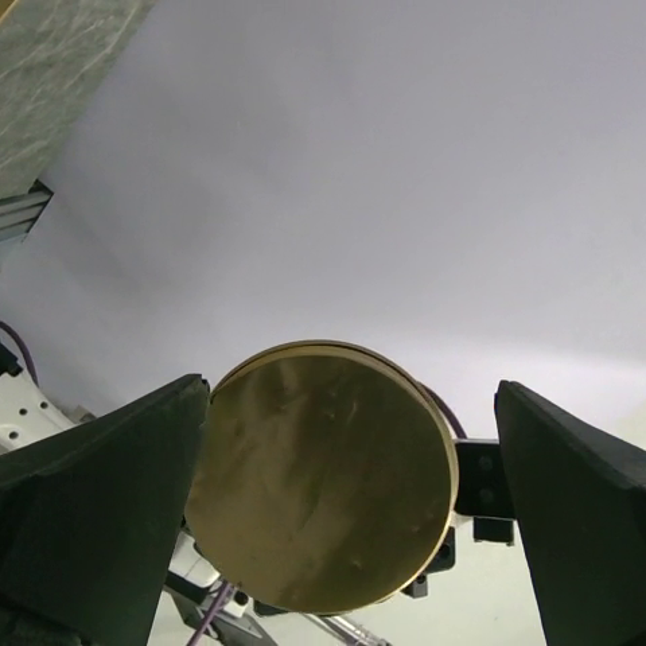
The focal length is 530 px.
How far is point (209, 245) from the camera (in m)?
0.732
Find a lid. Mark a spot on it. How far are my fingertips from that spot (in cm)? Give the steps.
Where the fingertips would meet: pixel (351, 389), depth ≈ 14.9 cm
Lid: pixel (320, 471), depth ≈ 16.0 cm
Ahead = object depth - fingertip depth = 16.0 - 14.9 = 1.1 cm
Right of the fingertips ≈ -1.0 cm
Down from the fingertips ≈ 2.6 cm
Total distance = sqrt(ahead^2 + right^2 + down^2) = sqrt(1.1^2 + (-1.0)^2 + 2.6^2) = 3.0 cm
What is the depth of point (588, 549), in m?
0.086
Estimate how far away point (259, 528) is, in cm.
16.5
